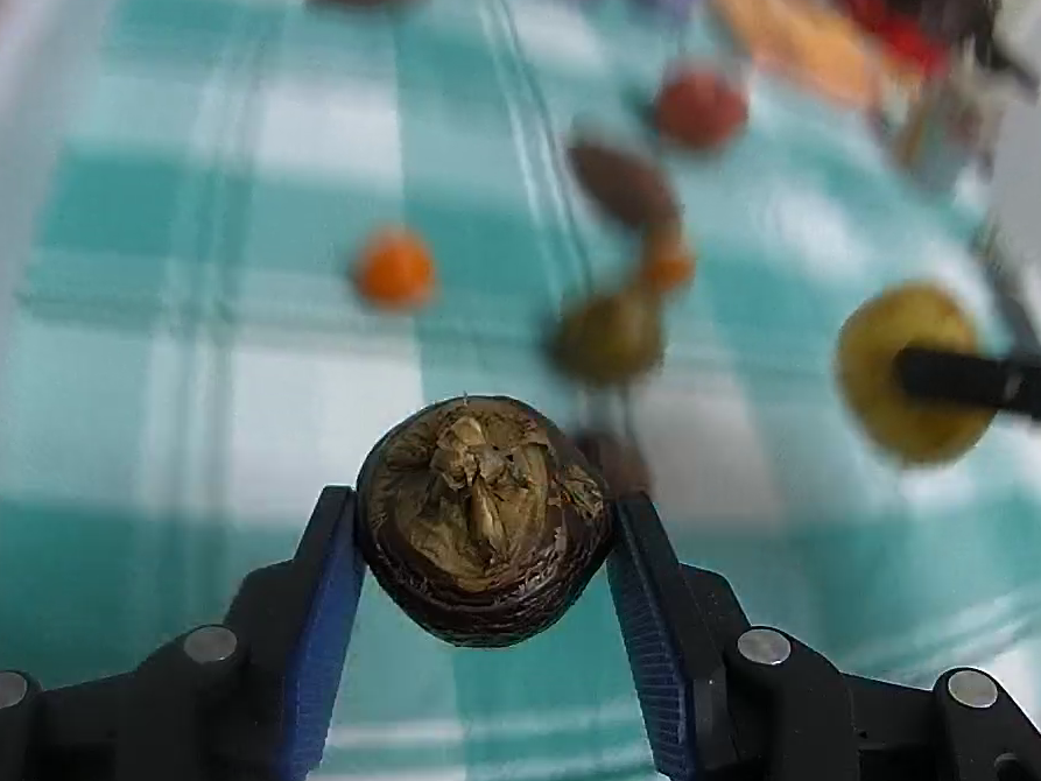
<question>Would you mind estimating how wide the dark mangosteen at column 483, row 522 is?</question>
<answer>3.7cm.</answer>
